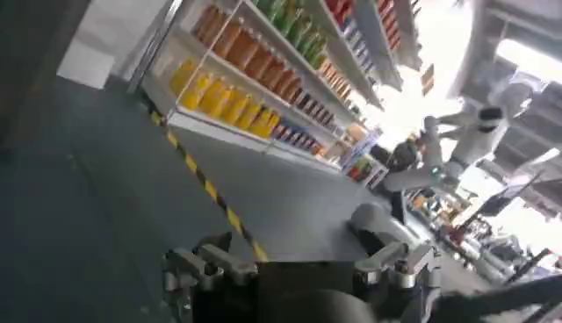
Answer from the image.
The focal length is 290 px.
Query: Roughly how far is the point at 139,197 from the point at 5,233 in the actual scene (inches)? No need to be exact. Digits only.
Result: 14
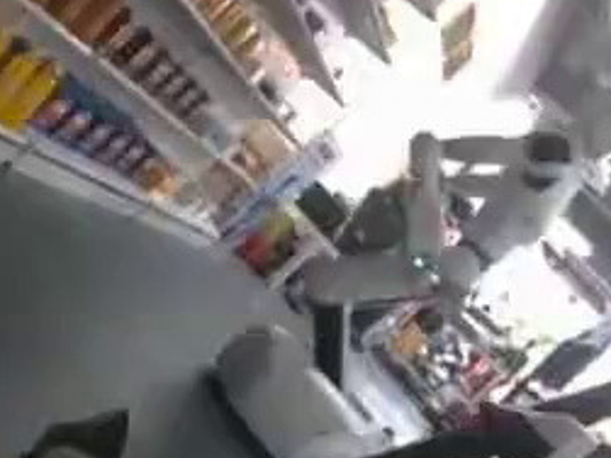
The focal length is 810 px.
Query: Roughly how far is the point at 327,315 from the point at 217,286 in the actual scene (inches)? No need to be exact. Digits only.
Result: 66
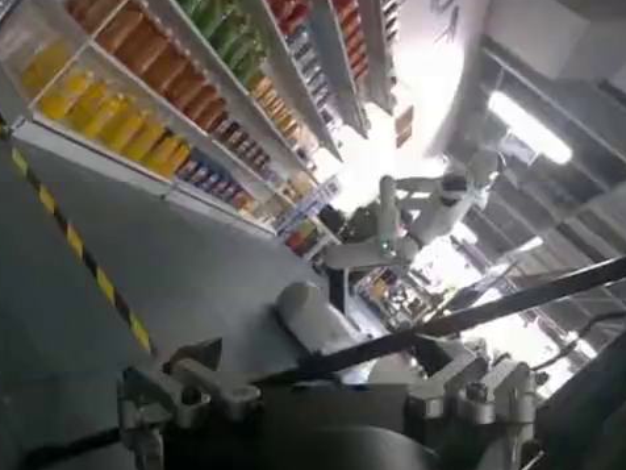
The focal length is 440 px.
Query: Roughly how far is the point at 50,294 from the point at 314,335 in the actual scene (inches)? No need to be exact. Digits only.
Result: 60
